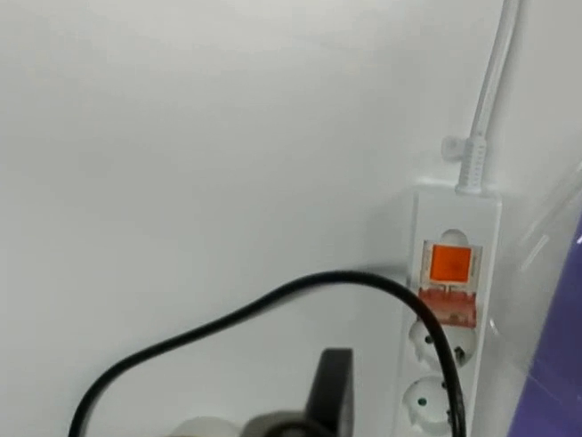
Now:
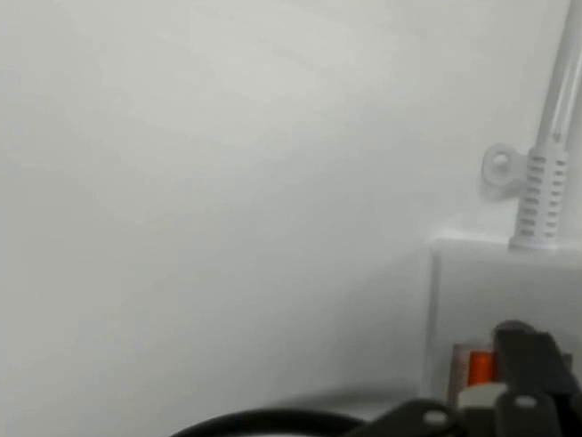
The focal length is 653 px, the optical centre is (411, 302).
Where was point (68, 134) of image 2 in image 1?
[218, 120]
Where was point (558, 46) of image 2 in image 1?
[486, 79]
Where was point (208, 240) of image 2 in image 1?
[294, 180]
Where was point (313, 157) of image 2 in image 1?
[352, 136]
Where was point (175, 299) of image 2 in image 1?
[276, 212]
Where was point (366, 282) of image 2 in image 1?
[380, 205]
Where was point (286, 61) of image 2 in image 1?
[338, 83]
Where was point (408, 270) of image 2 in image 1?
[403, 199]
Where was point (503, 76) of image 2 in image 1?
[456, 94]
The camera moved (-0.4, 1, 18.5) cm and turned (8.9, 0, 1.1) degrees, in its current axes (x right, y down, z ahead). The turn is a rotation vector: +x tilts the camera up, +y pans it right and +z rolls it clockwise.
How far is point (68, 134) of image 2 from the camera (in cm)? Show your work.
Match in image 1: (218, 120)
Lens distortion: small
Without the rotation = (218, 120) rotated by (-8.9, 0, -1.1) degrees = (221, 229)
Disparity in x = 221 - 68 = 153 px
Pixels from centre = 221 - 411 = -190 px
Depth = (focal length * move right - pixels from centre * move ahead) / disparity = (653 * (-0.4) - (-190) * 18.5) / 153 = (-261.2 - (-3515)) / 153 = 3253.8 / 153 = 21.3 cm
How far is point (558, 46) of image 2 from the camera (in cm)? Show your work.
Match in image 1: (486, 79)
Lens distortion: small
Without the rotation = (486, 79) rotated by (-8.9, 0, -1.1) degrees = (480, 186)
Disparity in y = 186 - 46 = 140 px
Pixels from centre = 186 - 302 = -116 px
Depth = (focal length * move down - pixels from centre * move ahead) / disparity = (653 * 1 - (-116) * 18.5) / 140 = (653 - (-2146)) / 140 = 2799 / 140 = 20.0 cm
